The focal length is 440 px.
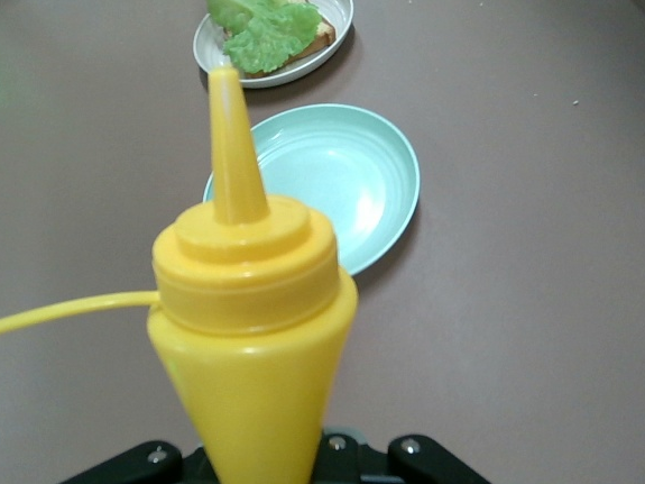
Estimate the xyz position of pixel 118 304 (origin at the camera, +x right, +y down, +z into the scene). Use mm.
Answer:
(-185, 57, 388)

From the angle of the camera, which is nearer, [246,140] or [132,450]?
[246,140]

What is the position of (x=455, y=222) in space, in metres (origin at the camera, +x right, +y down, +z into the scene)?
(0.113, -0.016, 0.371)

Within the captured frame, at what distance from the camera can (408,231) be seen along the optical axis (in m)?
0.376

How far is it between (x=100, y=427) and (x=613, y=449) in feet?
1.215

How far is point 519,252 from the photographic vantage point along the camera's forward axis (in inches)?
13.69

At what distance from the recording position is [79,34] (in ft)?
2.129

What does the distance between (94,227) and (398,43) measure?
1.283ft

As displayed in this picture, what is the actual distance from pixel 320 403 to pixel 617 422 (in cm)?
27.8

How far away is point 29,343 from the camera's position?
1.297ft

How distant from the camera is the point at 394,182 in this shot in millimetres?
392

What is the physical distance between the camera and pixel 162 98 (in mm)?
534

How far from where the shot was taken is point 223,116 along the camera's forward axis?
87mm

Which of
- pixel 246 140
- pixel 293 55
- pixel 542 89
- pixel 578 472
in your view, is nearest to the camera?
pixel 246 140

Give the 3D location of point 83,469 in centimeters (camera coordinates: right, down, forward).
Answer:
(-18.7, 17.8, 32.8)

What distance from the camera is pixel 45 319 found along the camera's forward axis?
395mm

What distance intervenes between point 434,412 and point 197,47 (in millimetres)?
479

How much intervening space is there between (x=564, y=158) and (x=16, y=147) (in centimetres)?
62.6

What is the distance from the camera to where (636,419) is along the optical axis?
0.277 metres

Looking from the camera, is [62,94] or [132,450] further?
[62,94]

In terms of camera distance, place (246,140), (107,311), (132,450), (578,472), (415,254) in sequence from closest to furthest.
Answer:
(246,140)
(132,450)
(578,472)
(415,254)
(107,311)

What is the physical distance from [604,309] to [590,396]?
6.5 cm

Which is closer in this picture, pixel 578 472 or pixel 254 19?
pixel 578 472
